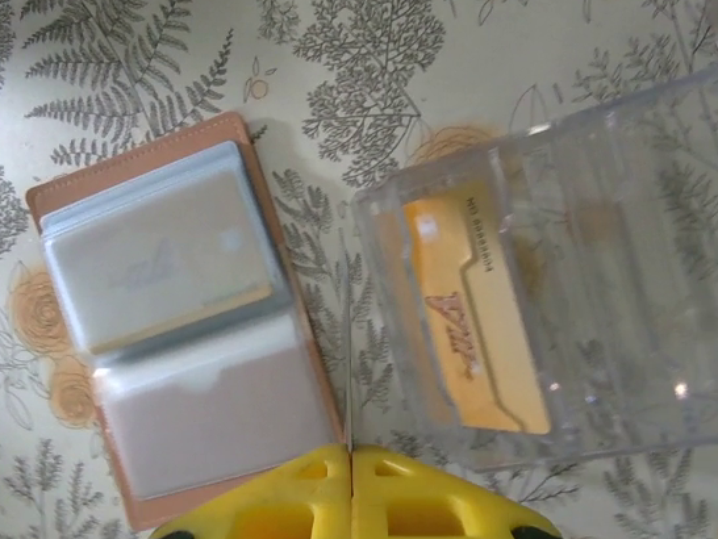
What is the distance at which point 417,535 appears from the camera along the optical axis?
0.238 ft

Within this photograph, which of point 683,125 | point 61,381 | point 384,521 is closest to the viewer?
point 384,521

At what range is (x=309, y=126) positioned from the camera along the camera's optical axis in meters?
0.21

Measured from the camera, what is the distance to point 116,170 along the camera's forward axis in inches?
8.52

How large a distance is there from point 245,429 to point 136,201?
10.5 cm

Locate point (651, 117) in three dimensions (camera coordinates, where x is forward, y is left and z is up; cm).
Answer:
(19.9, -11.2, 5.8)

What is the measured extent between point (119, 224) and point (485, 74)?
6.37 inches

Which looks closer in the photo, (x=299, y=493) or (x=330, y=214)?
(x=299, y=493)

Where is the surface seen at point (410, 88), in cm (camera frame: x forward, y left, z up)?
(20.8, -2.1, 7.3)

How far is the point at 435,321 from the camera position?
187mm

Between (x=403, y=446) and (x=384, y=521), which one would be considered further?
(x=403, y=446)

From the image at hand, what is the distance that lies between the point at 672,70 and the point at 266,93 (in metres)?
0.16

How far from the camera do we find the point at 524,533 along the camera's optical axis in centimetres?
6.1

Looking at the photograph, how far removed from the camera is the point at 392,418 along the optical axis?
0.713ft

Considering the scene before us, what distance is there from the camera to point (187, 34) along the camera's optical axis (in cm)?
21.7

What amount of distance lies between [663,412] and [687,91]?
0.12 metres

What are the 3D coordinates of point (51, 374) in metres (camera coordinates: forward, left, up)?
(0.234, 0.144, -0.049)

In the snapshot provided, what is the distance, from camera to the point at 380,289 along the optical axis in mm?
214

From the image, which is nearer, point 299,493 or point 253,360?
point 299,493

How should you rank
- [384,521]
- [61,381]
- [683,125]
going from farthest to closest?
[61,381] → [683,125] → [384,521]

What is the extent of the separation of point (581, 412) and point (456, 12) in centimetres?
16.8

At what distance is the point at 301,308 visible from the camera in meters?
0.22

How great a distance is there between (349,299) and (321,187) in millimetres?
48
